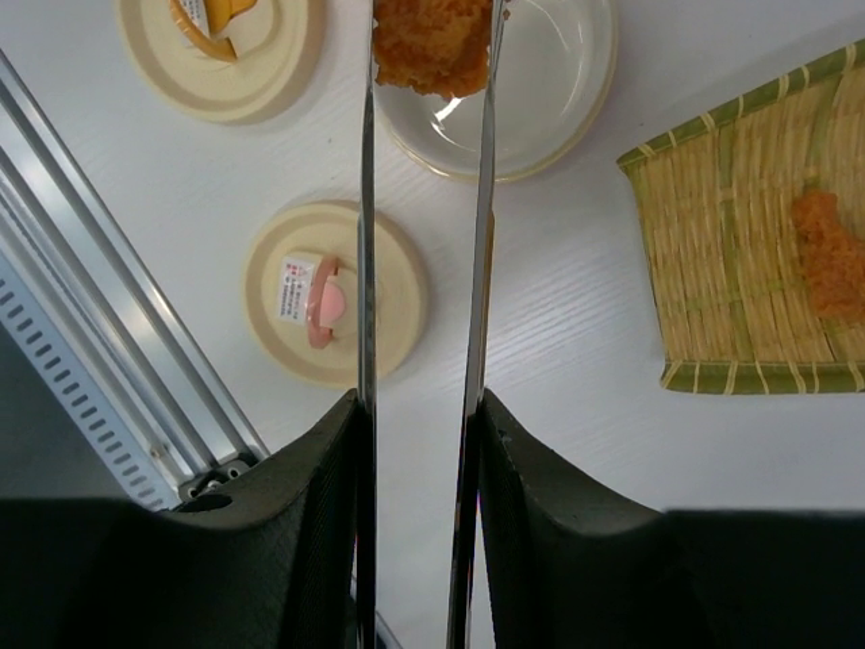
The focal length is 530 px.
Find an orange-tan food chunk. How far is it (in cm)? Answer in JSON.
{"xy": [430, 41], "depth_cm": 13.7}
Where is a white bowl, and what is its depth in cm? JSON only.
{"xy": [554, 81], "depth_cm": 26.6}
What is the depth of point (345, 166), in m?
0.309
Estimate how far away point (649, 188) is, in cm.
26.0
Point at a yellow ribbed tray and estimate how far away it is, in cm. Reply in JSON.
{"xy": [737, 244], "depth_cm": 26.8}
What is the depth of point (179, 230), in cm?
34.1
